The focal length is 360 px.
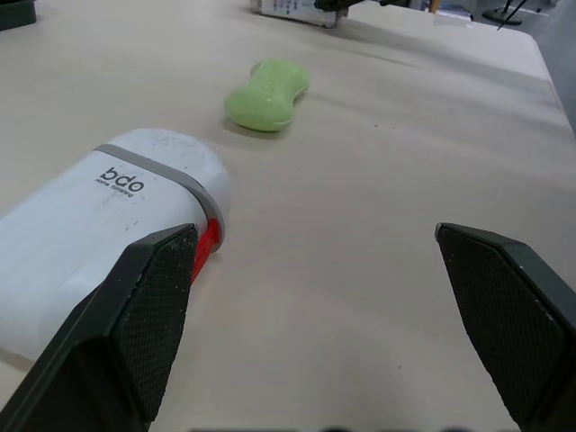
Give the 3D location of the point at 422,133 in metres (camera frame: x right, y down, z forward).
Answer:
(0.106, -0.066, 0.280)

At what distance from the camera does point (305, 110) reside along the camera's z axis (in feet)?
0.963

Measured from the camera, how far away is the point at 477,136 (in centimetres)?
28.8

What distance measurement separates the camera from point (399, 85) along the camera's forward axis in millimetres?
364

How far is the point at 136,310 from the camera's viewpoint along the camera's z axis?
6.4 cm

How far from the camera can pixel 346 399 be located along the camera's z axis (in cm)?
11.2

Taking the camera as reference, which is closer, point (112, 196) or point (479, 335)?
point (479, 335)

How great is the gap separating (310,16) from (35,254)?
0.459 metres

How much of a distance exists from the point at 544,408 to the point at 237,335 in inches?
3.69

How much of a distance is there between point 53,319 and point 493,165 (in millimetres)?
271

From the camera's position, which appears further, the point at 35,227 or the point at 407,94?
the point at 407,94

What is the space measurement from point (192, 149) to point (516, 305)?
14.0 cm

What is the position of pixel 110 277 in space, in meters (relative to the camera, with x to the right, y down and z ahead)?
(-0.034, 0.012, 0.068)

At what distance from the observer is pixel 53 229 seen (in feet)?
0.397

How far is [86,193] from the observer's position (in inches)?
5.35

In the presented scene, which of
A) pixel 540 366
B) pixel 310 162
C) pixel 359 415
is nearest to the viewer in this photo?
pixel 540 366

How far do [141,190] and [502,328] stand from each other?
12.7 centimetres

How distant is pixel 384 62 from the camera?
0.417 m

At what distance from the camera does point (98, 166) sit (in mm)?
148

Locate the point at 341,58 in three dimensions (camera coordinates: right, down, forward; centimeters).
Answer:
(6.2, -18.7, 41.5)

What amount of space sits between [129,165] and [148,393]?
0.354 ft

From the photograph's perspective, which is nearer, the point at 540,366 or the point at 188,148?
the point at 540,366

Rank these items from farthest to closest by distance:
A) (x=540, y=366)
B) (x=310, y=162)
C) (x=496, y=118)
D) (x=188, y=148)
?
(x=496, y=118)
(x=310, y=162)
(x=188, y=148)
(x=540, y=366)
